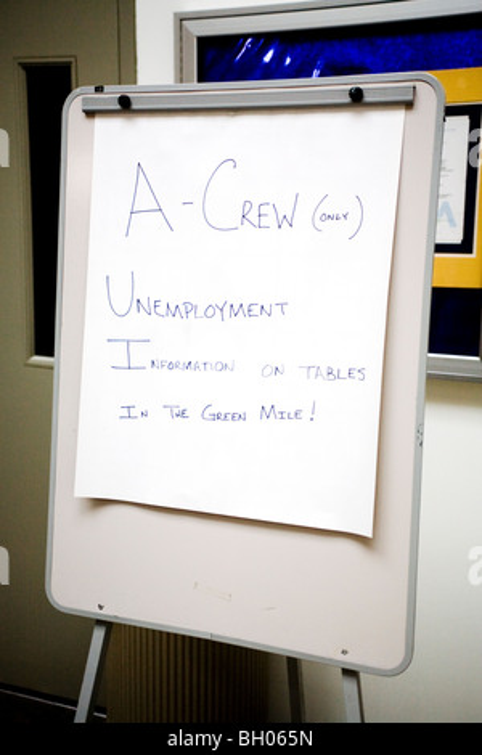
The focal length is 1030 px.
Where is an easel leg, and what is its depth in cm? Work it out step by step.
Pixel: (93, 672)
Edge pixels: (82, 722), (103, 622)
Span in pixels = sqrt((103 - 82)^2 + (722 - 622)^2) = 102 px
Actual span: about 19.3 cm
Depth = focal length * actual span / span in pixels = 1030 * 19.3 / 102 = 194.9 cm
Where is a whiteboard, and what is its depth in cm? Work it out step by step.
Pixel: (100, 277)
Edge pixels: (240, 643), (249, 89)
Span in pixels = sqrt((249 - 240)^2 + (643 - 89)^2) = 554 px
Actual span: about 102.2 cm
Depth = focal length * actual span / span in pixels = 1030 * 102.2 / 554 = 190.0 cm
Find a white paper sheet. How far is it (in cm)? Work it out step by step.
Pixel: (240, 314)
Edge pixels: (224, 513), (256, 114)
Span in pixels = sqrt((256 - 224)^2 + (513 - 114)^2) = 400 px
Actual span: about 73.1 cm
Depth = focal length * actual span / span in pixels = 1030 * 73.1 / 400 = 188.2 cm
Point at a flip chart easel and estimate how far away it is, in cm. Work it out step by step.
Pixel: (249, 551)
Edge pixels: (240, 643), (278, 84)
Span in pixels = sqrt((278 - 240)^2 + (643 - 84)^2) = 560 px
Actual span: about 103.1 cm
Depth = focal length * actual span / span in pixels = 1030 * 103.1 / 560 = 189.6 cm
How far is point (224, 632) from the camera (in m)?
1.92
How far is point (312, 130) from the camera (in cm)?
182.3
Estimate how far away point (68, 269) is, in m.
1.99
